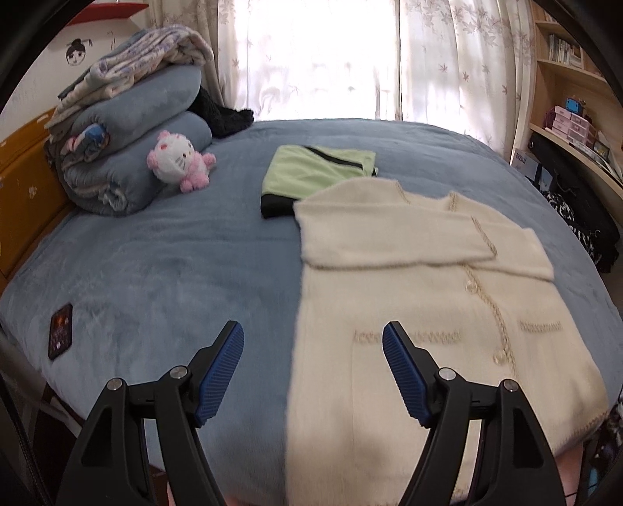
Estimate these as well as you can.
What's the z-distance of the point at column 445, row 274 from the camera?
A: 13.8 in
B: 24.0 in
A
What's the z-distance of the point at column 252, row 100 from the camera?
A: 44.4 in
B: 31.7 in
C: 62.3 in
A
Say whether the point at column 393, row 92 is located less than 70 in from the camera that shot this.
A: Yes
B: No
A
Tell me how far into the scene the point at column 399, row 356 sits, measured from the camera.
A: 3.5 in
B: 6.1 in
A
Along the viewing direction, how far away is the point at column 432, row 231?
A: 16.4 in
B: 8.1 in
A
